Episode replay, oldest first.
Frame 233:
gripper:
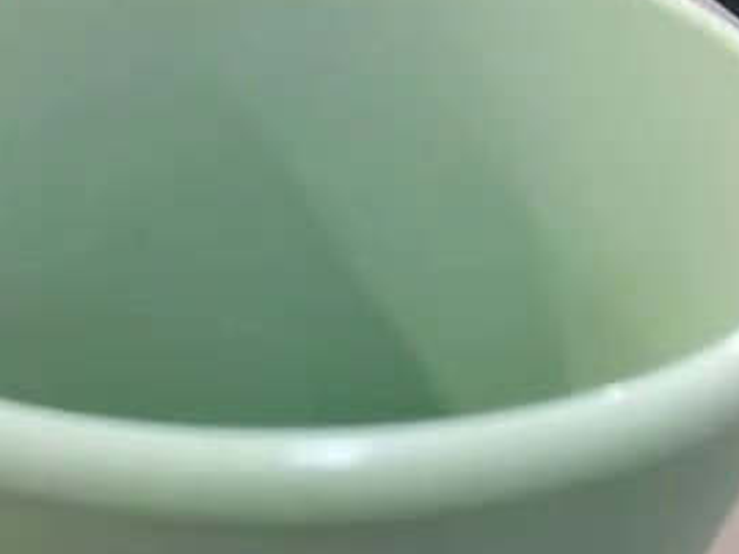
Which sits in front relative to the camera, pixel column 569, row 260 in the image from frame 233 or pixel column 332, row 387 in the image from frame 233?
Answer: Pixel column 569, row 260 in the image from frame 233.
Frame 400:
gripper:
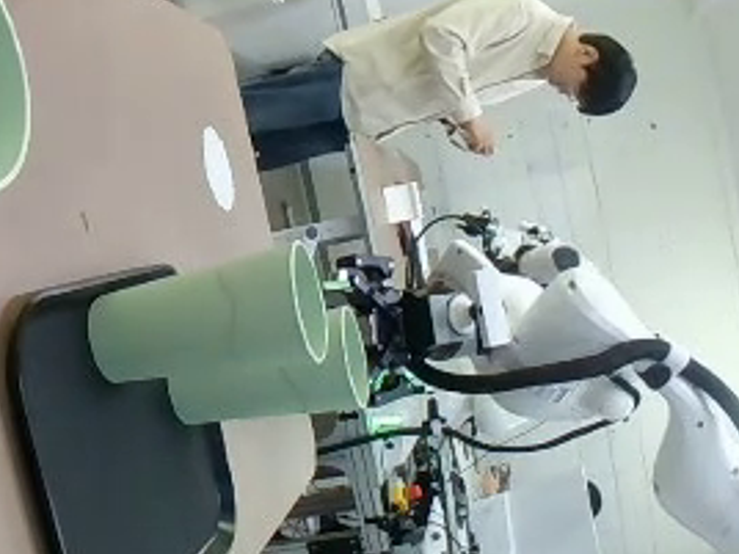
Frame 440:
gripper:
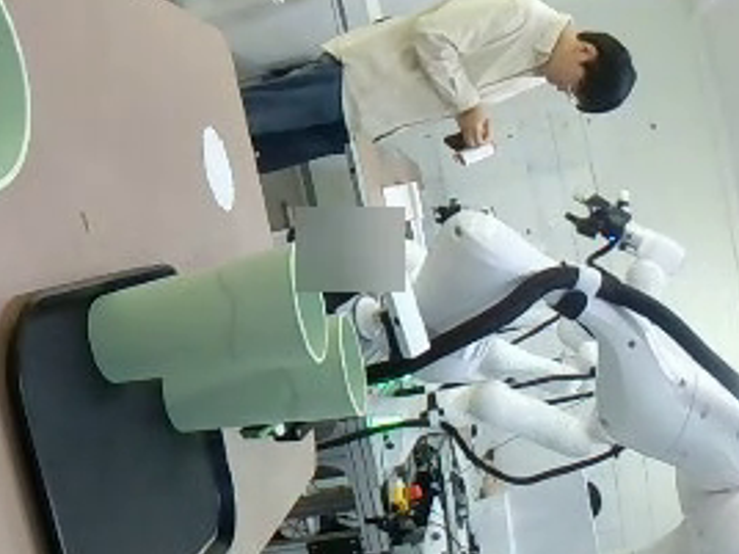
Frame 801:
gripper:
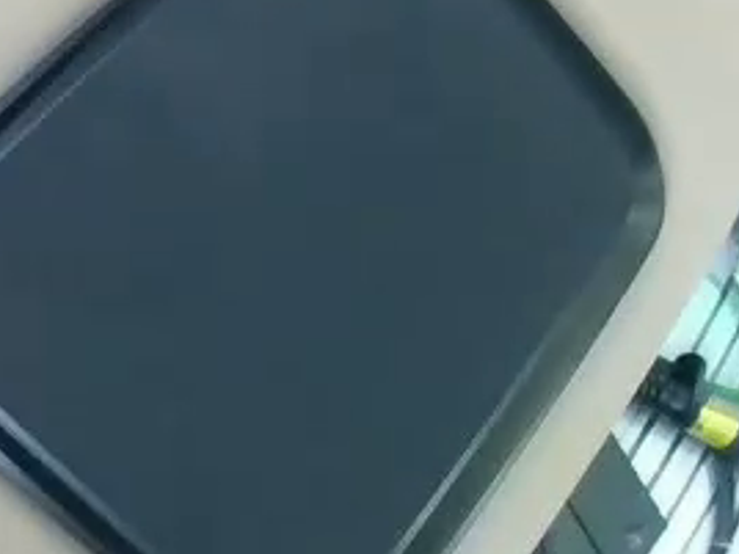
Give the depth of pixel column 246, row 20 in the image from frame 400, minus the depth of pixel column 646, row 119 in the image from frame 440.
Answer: -0.943 m.
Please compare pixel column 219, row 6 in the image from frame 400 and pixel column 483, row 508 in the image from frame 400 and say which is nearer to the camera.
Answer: Pixel column 483, row 508 in the image from frame 400.
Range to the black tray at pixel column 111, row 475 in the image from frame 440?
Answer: 0.678 m.
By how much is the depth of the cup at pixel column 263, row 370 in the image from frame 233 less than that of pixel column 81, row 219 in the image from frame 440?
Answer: 0.601 m.
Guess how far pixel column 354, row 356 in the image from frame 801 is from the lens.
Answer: 0.422 m.
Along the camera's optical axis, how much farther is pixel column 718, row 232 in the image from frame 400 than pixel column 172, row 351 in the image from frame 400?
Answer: 4.521 m.
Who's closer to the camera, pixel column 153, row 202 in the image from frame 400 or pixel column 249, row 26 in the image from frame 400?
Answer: Pixel column 153, row 202 in the image from frame 400.
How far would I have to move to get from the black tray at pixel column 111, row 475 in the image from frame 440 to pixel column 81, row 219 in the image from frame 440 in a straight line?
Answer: 0.193 m.
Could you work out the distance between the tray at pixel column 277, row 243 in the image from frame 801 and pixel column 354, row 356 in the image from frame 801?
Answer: 0.058 m.
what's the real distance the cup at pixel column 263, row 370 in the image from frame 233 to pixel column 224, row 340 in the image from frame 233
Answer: 0.006 m.
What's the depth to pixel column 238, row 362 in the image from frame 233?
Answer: 0.124 m.
